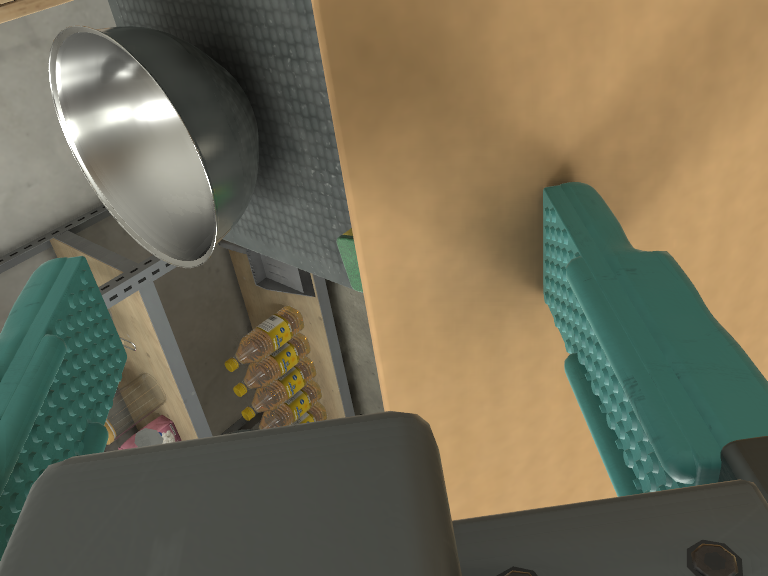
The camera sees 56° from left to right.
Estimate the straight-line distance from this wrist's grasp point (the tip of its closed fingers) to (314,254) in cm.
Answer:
68.7

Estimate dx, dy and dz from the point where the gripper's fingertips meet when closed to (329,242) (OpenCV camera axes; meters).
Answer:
(-0.048, -0.048, 0.651)

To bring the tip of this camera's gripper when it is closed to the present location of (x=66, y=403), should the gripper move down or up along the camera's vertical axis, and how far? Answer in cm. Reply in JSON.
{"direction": "down", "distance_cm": 2.4}

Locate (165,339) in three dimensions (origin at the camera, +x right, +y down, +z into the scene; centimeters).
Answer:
(-52.5, 12.4, 174.6)

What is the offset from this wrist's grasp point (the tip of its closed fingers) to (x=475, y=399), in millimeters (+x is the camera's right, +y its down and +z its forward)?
(35, 30, 17)

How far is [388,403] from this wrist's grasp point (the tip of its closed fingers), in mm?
33

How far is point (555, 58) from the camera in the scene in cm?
13.5

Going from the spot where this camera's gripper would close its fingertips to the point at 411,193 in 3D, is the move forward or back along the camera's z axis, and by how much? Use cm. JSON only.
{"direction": "back", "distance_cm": 1.9}

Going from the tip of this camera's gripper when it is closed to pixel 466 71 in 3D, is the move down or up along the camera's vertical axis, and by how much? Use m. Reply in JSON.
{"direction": "up", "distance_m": 0.036}

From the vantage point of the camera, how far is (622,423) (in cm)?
11.7

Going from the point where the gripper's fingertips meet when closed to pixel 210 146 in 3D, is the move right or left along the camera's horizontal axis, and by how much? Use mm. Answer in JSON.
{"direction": "left", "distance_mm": 146}

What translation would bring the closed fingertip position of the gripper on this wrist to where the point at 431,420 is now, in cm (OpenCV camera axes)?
(2.4, 3.4, 1.5)

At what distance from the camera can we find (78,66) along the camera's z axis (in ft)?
2.511

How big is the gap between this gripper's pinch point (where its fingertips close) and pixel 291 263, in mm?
733

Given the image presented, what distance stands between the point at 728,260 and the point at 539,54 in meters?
0.085

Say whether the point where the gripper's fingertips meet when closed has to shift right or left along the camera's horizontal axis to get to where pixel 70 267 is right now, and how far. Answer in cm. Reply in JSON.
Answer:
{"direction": "left", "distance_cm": 5.0}

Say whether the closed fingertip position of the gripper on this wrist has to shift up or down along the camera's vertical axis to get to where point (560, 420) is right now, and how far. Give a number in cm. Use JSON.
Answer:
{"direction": "down", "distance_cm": 3.8}

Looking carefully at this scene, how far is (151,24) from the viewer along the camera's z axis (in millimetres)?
812

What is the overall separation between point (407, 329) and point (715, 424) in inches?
2.95

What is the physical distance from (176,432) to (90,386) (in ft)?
6.413
